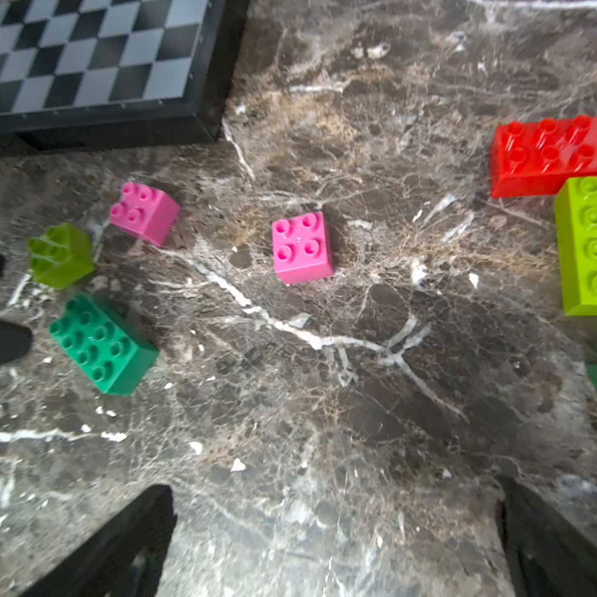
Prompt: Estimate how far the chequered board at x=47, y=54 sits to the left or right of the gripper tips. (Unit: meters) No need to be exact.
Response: Looks like 0.24 m left.

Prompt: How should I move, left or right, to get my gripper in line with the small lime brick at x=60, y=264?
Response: Easy: left.

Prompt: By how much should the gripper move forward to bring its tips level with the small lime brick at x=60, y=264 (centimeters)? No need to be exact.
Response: 15 cm ahead.

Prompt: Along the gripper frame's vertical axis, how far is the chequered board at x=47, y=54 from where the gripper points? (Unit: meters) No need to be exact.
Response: You'd move 0.14 m up.

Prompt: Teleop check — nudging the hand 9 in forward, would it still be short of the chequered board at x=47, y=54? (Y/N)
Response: Y

